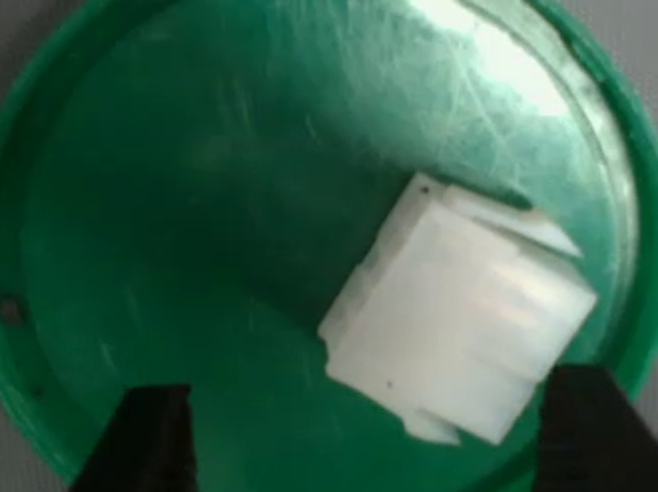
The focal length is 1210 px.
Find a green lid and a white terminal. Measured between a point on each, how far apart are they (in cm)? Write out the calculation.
Green lid: at (270, 176), depth: about 15.3 cm
White terminal: at (463, 311), depth: about 15.7 cm
Difference across the image: about 3.1 cm
Depth difference = 15.7 - 15.3 = 0.4 cm
Distance = sqrt(difference across the image^2 + depth difference^2) = sqrt(3.1^2 + 0.4^2) = 3.1 cm
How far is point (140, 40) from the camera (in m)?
0.15
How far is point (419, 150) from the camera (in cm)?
15.3
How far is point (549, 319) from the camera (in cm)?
15.8
